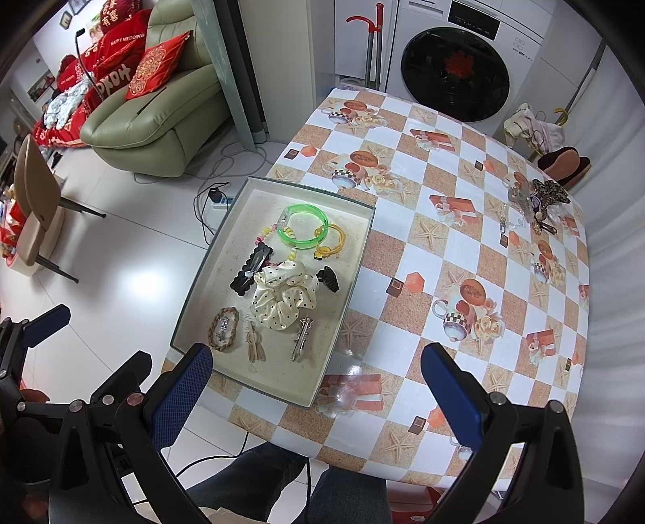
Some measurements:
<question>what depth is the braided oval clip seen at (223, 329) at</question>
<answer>The scene depth at the braided oval clip seen at (223, 329) is 0.33 meters.</answer>
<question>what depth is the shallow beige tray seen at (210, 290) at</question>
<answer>The scene depth at the shallow beige tray seen at (210, 290) is 0.35 meters.</answer>
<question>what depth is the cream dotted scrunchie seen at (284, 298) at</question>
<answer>The scene depth at the cream dotted scrunchie seen at (284, 298) is 0.31 meters.</answer>
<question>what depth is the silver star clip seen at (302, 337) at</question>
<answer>The scene depth at the silver star clip seen at (302, 337) is 0.32 meters.</answer>
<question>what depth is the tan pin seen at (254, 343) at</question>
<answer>The scene depth at the tan pin seen at (254, 343) is 0.32 meters.</answer>
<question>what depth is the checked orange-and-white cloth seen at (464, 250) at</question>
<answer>The scene depth at the checked orange-and-white cloth seen at (464, 250) is 0.36 meters.</answer>
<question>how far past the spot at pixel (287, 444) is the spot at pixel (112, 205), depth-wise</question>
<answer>The spot at pixel (112, 205) is more remote from the camera than the spot at pixel (287, 444) by 0.85 meters.</answer>
